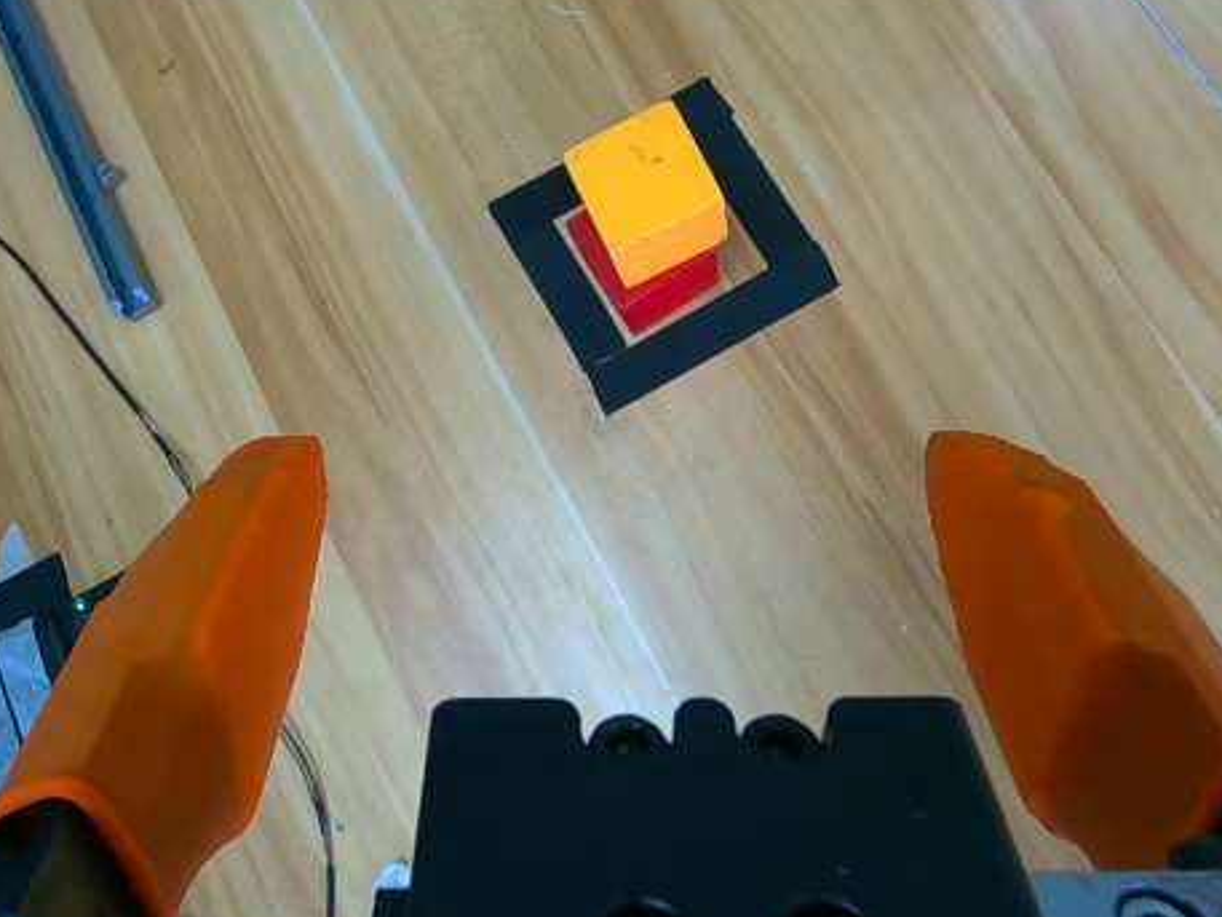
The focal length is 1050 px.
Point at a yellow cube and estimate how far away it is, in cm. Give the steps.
Pixel: (648, 188)
Edge pixels: (615, 125), (682, 259)
Size in pixels = sqrt((682 - 615)**2 + (259 - 125)**2) = 150 px
Real size ~ 4.9 cm
Depth = focal length * real size / size in pixels = 1050 * 4.9 / 150 = 34.3 cm
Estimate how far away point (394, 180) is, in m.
0.44
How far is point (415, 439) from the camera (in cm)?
41.8
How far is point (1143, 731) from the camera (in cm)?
10.1
